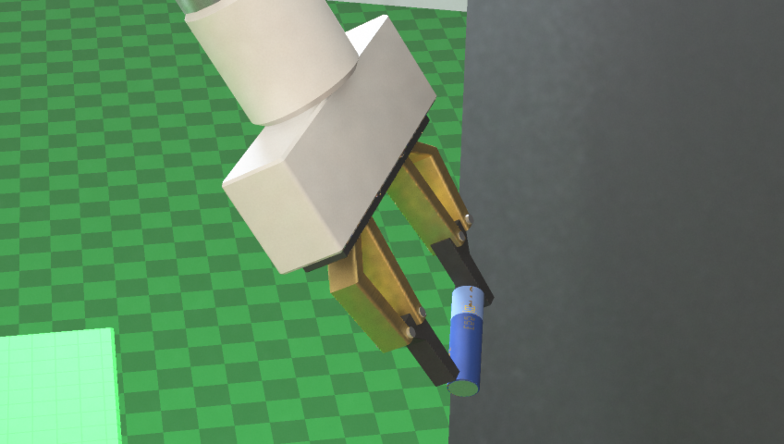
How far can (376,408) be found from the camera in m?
2.346

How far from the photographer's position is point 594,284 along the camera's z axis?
80.6 centimetres

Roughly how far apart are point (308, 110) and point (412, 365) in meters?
1.730

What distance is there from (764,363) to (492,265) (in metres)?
0.425

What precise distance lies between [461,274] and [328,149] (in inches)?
4.59

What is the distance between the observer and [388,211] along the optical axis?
2.779 metres

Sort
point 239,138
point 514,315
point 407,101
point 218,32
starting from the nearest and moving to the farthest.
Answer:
point 218,32 → point 407,101 → point 514,315 → point 239,138

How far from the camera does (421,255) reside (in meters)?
2.669

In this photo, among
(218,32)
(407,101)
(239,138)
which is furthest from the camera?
(239,138)

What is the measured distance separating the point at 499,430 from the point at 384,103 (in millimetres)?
332

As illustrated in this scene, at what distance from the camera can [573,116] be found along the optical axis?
81.8 cm

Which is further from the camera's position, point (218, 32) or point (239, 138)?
point (239, 138)

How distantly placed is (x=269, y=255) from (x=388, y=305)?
0.182 feet

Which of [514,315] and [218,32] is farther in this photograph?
[514,315]

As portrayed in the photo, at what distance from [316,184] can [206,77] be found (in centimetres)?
250.2

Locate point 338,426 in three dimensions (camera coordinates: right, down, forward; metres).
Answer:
(-0.069, 0.267, 2.311)

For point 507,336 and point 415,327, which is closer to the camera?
point 415,327

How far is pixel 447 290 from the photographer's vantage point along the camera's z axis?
2589mm

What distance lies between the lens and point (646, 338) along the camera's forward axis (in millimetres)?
731

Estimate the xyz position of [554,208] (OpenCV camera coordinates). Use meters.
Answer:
(0.079, -0.007, 0.867)

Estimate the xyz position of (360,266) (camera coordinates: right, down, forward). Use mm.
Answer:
(-13, 18, 716)

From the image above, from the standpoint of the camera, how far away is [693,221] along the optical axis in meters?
0.661

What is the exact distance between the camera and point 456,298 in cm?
79.0
